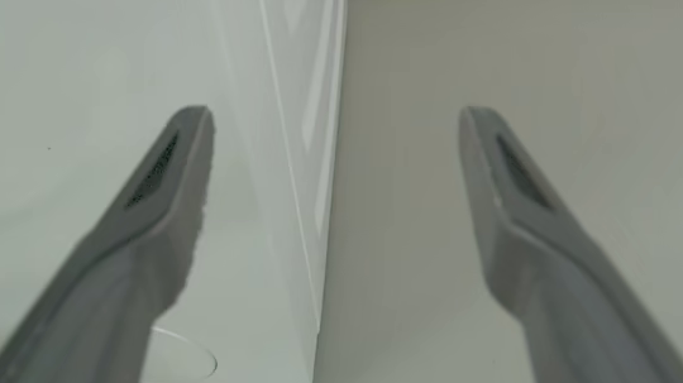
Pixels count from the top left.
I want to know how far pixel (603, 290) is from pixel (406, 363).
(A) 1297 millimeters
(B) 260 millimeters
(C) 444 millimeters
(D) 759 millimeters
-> C
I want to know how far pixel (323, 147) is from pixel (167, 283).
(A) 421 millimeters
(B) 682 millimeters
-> A
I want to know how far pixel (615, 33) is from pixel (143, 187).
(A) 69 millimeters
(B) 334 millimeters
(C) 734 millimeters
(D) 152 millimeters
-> C
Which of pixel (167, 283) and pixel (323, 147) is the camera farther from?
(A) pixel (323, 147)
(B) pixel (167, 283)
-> A
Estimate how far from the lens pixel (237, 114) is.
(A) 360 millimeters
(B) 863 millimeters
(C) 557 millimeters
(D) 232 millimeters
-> D
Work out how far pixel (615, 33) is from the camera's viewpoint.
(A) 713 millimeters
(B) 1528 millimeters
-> A
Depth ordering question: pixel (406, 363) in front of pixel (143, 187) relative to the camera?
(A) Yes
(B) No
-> B
